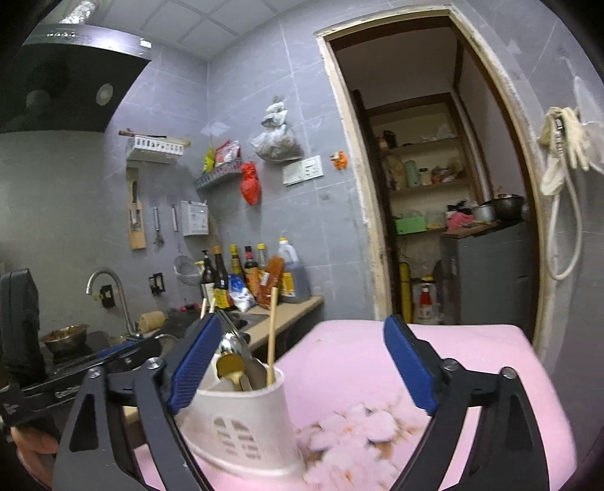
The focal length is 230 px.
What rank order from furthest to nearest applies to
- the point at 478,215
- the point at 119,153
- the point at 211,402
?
the point at 478,215
the point at 119,153
the point at 211,402

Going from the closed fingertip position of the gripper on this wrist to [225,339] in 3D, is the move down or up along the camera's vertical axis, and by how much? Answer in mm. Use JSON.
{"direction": "down", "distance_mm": 53}

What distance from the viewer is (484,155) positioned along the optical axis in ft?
4.089

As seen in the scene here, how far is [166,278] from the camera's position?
0.863m

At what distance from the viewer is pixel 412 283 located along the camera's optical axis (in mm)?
1731

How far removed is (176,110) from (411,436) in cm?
145.7

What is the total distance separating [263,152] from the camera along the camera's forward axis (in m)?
0.857

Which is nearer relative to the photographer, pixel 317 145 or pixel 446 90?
pixel 317 145

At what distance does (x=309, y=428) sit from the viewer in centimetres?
23.1

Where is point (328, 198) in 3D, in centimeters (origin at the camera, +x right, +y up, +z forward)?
(10.9, 20.0, 85.3)

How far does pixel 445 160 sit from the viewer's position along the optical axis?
1.649 meters

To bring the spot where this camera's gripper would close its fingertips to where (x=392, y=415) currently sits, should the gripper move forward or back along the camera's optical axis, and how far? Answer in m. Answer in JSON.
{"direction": "forward", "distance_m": 0.091}

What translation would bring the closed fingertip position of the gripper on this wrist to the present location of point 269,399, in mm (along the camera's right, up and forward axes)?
(-24, -77, 24)

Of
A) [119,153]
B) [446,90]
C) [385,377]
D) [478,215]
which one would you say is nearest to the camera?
[385,377]

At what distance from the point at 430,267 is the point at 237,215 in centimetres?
161.4

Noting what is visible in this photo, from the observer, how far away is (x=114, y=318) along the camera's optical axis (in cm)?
62.1

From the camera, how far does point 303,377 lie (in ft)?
1.161

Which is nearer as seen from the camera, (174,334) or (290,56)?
(174,334)

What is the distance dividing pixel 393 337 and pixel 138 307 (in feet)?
3.088

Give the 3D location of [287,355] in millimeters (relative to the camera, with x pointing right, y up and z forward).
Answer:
(-24, -211, 442)

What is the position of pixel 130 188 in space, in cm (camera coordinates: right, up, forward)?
(-69.7, 26.1, 74.3)

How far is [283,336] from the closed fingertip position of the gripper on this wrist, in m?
0.651

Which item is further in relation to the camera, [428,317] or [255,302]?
[428,317]

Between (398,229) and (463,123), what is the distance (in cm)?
114.8

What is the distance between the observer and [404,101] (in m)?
1.625

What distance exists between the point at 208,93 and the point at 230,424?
5.159ft

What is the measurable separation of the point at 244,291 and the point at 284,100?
2.794 ft
